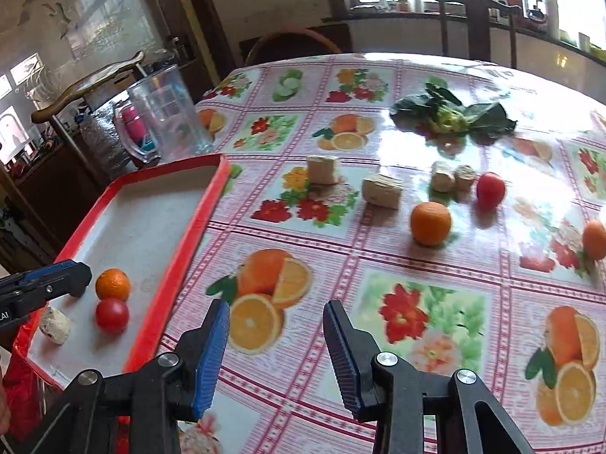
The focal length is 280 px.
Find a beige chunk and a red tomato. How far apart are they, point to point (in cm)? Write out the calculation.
Beige chunk: at (320, 167), depth ≈ 26.1 cm
Red tomato: at (111, 312), depth ≈ 20.0 cm
Gap in the image plane ≈ 22.2 cm
Depth gap = 26.1 − 20.0 = 6.1 cm
Straight-line distance = √(gap in the image plane² + depth gap²) = √(22.2² + 6.1²) = 23.0 cm
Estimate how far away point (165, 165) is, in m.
0.358
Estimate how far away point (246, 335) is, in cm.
18.6
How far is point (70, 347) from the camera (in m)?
0.213
